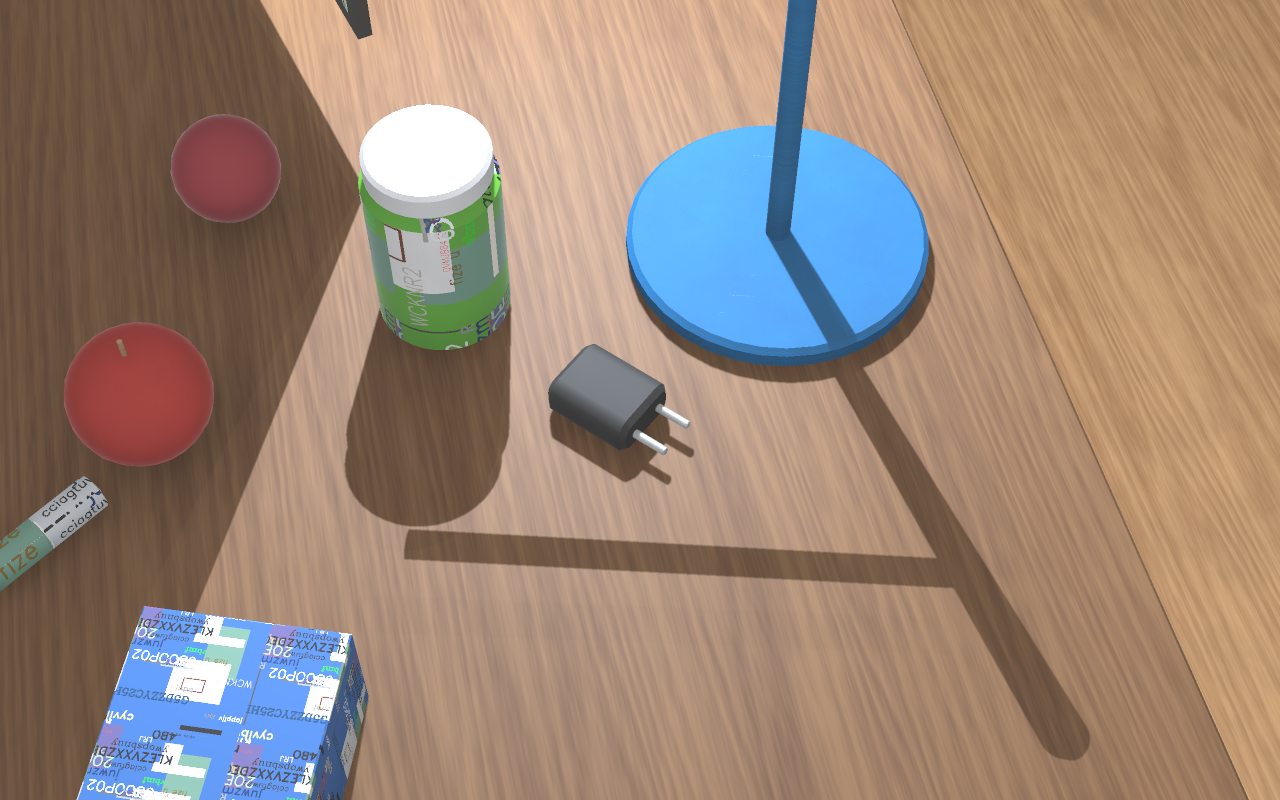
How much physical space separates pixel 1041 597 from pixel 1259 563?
0.999 m

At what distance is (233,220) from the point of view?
93.3cm

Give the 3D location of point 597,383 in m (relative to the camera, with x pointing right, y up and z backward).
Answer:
(-0.021, 0.008, -0.866)

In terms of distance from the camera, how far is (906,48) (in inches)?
40.68

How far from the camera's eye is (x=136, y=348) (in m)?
0.825

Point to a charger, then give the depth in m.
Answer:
(610, 399), 0.861 m

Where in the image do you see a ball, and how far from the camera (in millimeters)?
(225, 168), 909 millimeters

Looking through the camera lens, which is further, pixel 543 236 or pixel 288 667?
pixel 543 236

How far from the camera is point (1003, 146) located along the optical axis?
2046mm

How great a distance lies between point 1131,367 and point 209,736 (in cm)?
135.1

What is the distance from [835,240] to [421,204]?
0.235 m

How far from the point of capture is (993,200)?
199.8cm

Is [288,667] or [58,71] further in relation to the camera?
[58,71]

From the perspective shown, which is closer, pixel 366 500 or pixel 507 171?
pixel 366 500

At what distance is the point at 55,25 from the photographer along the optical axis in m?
1.039

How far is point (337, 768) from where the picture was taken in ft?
2.454

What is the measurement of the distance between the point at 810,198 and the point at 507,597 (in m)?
0.279

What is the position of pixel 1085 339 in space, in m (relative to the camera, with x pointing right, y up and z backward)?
(0.473, 0.064, -1.886)

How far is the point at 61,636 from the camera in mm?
810
